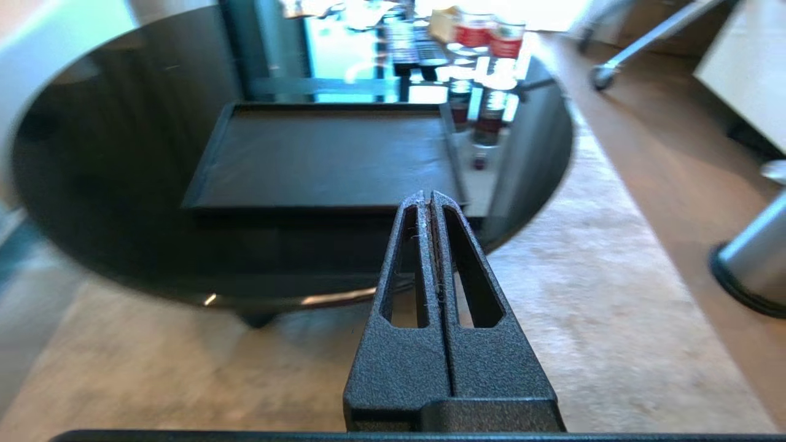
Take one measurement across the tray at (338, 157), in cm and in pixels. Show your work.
Real size ≈ 36.8 cm
Edges: (202, 156), (455, 158)
Size in the image = √((455 - 202)² + (158 - 156)²) = 253 px
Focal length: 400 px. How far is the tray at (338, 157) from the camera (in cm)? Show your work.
Distance = focal length × real size / size in the image = 400 × 36.8 / 253 = 58.2 cm
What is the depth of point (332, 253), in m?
0.476
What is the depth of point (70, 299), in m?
0.922
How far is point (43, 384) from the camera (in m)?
0.791
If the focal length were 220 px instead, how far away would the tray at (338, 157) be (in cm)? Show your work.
Distance = focal length × real size / size in the image = 220 × 36.8 / 253 = 32.0 cm
